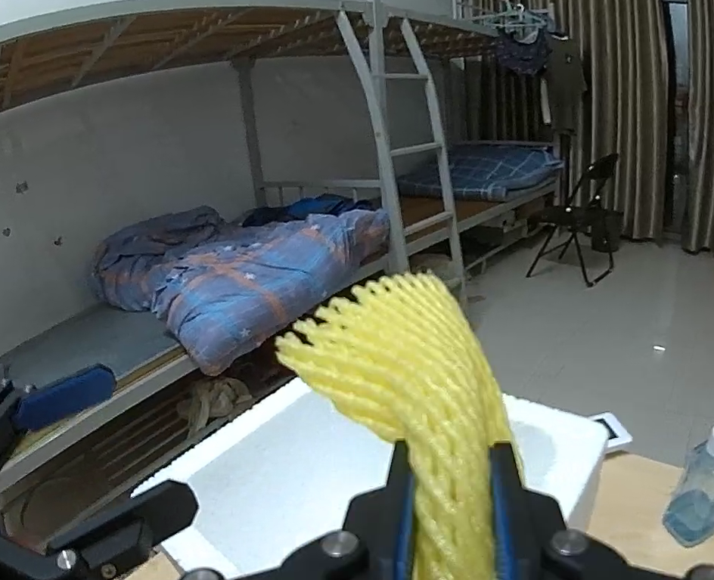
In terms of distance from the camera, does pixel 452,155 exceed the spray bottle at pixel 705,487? Yes.
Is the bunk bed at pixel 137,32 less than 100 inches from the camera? Yes.
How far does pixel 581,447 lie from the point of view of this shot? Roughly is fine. The range from the camera to pixel 581,447 is 7 inches.
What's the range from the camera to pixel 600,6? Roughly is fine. The range from the camera to pixel 600,6 is 101 inches.
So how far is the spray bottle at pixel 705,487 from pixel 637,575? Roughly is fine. A string stretched from the spray bottle at pixel 705,487 to pixel 637,575 would measure 11 inches.
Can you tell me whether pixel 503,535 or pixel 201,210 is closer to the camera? Looking at pixel 503,535 and pixel 201,210, what sits nearer the lens is pixel 503,535.
